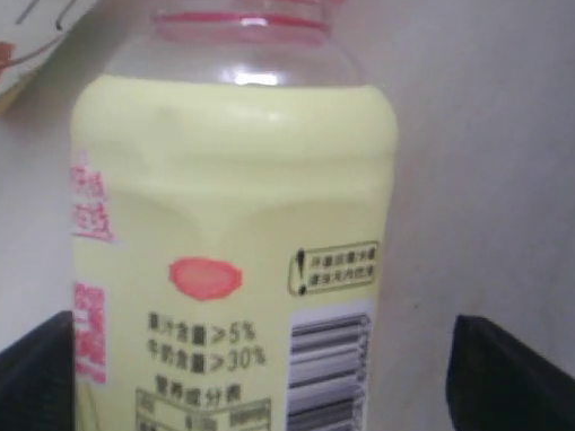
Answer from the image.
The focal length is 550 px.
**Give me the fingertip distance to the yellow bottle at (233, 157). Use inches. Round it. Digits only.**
2

